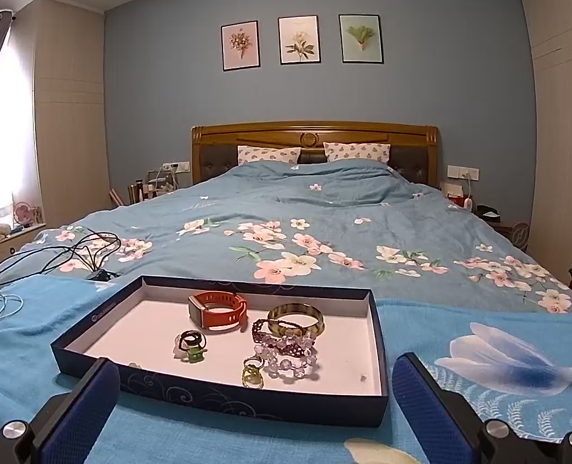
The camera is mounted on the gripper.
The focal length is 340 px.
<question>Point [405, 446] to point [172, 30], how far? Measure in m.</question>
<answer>3.003 metres.</answer>
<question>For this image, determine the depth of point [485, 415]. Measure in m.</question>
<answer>0.207 metres.</answer>
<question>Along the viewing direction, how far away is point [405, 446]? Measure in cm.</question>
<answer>19.0 centimetres.</answer>
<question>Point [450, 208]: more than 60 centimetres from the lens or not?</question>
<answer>Yep.</answer>
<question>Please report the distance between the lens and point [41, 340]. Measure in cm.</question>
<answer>29.5 centimetres.</answer>
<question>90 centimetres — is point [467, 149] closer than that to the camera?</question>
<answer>Nope.</answer>
